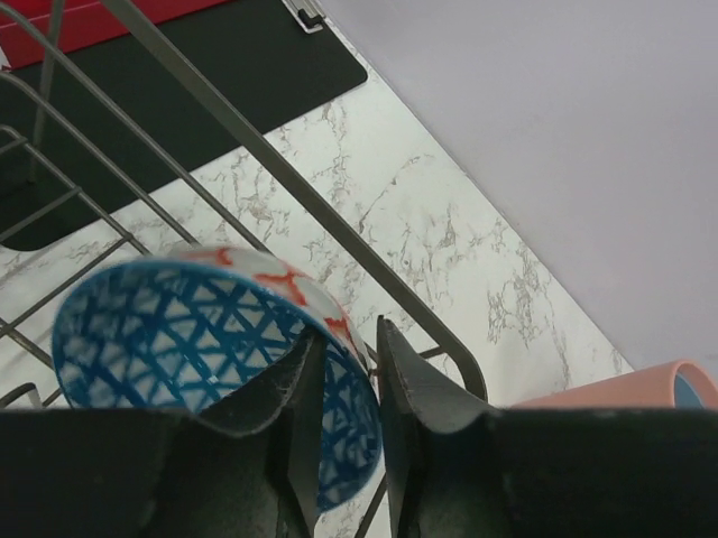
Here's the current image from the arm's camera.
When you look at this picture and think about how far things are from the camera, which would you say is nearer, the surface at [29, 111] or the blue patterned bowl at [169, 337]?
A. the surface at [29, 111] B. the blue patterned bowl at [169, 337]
B
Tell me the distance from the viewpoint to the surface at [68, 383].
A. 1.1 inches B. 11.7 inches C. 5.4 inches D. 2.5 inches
C
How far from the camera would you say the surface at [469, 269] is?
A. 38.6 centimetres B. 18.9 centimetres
A
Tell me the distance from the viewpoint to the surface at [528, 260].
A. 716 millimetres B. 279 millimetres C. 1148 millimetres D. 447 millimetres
D
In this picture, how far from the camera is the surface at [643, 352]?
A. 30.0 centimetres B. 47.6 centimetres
B
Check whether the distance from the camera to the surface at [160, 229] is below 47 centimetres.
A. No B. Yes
B
